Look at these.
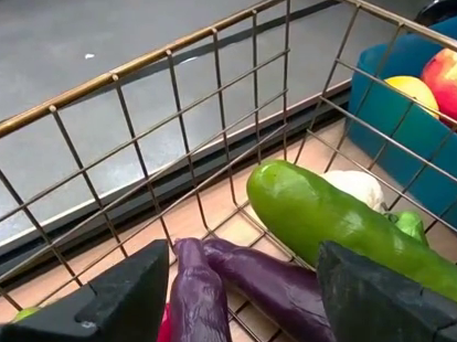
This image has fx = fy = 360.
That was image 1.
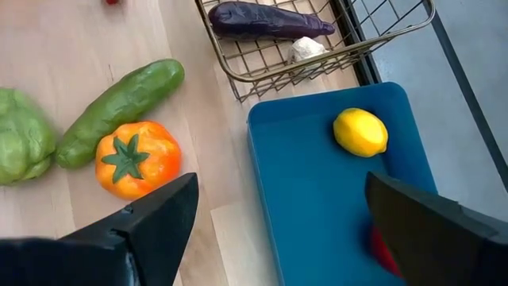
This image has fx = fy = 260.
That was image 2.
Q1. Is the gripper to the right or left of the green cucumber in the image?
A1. right

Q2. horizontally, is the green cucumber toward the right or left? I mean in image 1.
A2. right

